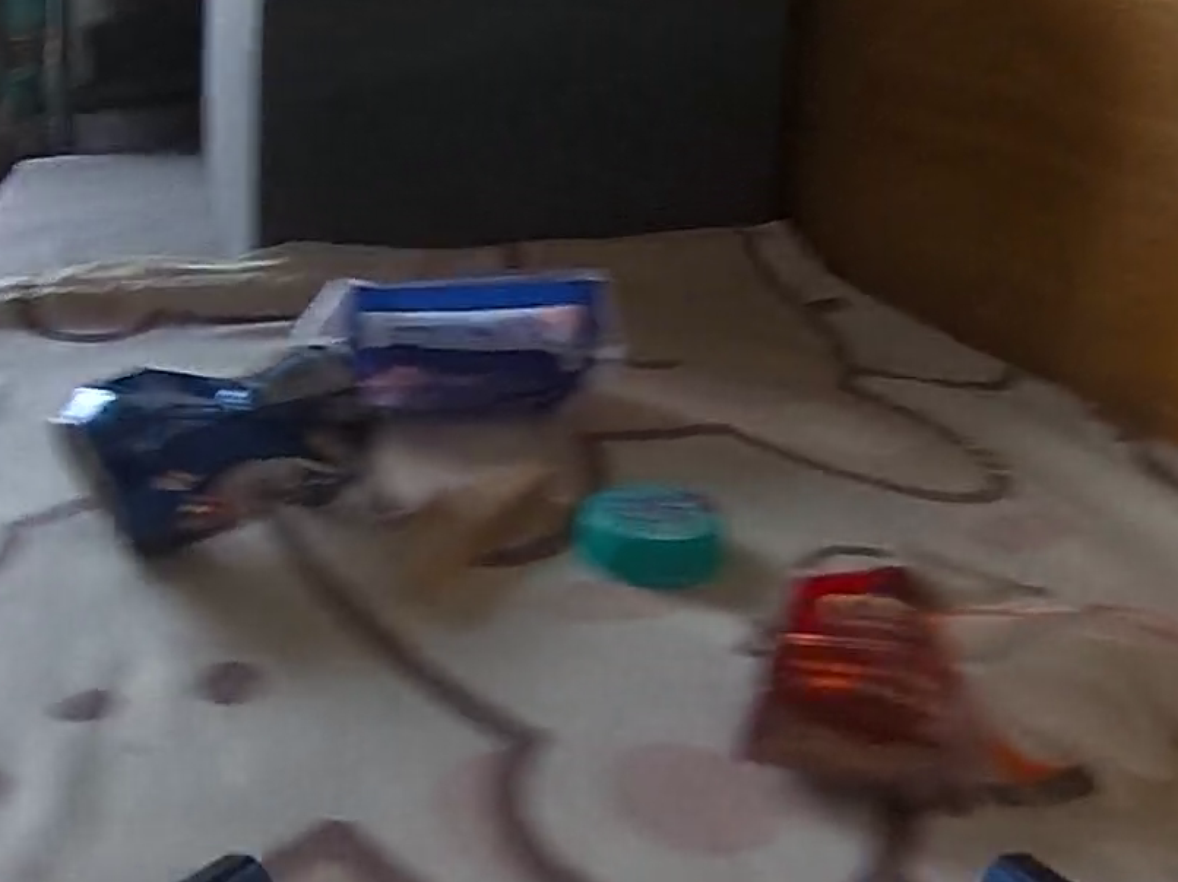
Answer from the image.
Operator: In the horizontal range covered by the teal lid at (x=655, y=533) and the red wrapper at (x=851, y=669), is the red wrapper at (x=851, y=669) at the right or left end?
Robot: right
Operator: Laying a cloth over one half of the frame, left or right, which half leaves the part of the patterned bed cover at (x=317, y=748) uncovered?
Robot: right
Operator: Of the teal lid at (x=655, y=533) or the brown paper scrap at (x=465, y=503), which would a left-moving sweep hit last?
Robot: the brown paper scrap
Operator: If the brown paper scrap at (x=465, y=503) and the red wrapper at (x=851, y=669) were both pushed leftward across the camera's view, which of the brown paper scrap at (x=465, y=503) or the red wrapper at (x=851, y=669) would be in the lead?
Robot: the brown paper scrap
